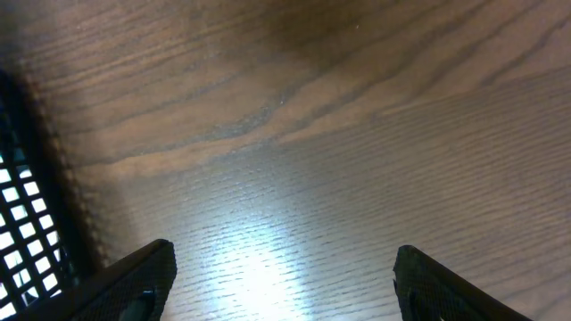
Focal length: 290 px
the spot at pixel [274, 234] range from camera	22 centimeters
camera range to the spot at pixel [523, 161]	20 centimeters
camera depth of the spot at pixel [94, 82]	20 centimeters
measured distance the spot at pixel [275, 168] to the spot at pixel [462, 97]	14 centimeters
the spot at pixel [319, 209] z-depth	21 centimeters
